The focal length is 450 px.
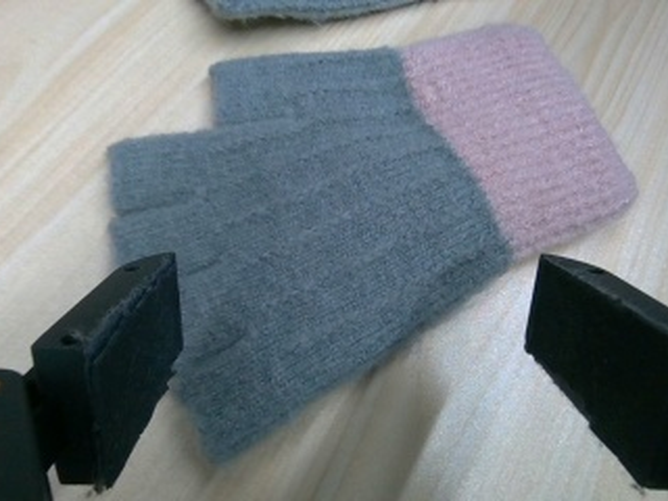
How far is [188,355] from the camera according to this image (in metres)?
0.118

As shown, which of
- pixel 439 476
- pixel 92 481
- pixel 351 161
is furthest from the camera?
pixel 351 161

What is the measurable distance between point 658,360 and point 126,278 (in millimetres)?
86

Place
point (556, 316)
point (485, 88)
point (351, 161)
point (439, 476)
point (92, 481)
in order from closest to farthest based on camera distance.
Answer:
point (92, 481) < point (556, 316) < point (439, 476) < point (351, 161) < point (485, 88)

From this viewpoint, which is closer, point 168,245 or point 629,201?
point 168,245

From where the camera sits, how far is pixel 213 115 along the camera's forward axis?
0.150 meters

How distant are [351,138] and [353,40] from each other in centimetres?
4.6

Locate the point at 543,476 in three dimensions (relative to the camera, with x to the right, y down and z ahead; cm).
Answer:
(5.5, 6.0, 12.0)

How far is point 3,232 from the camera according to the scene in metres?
0.124

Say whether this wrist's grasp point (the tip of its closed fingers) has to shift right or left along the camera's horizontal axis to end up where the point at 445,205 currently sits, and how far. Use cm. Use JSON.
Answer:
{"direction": "right", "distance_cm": 3.1}

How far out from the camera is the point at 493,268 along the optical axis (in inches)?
5.58

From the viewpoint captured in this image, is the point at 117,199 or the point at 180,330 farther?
the point at 117,199

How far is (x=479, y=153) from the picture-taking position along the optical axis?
0.158 metres

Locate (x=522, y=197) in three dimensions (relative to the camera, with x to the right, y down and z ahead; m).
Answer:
(0.063, -0.018, 0.154)

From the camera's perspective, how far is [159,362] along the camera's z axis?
0.082 m

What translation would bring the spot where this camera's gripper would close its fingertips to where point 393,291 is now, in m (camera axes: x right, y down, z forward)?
(0.012, 0.004, 0.020)

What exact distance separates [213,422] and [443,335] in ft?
0.220

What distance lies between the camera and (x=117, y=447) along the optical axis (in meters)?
0.068

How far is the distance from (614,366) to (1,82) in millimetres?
185

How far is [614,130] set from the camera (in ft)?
0.567

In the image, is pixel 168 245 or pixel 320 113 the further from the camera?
pixel 320 113

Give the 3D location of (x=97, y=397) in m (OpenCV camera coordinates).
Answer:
(-0.033, 0.021, 0.061)

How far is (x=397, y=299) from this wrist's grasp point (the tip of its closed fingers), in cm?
2.5

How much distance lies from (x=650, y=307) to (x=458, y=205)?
0.079m

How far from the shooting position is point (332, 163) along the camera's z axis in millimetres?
147

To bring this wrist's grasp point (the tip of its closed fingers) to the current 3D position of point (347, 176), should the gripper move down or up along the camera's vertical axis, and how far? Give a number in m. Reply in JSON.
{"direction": "up", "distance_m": 0.031}
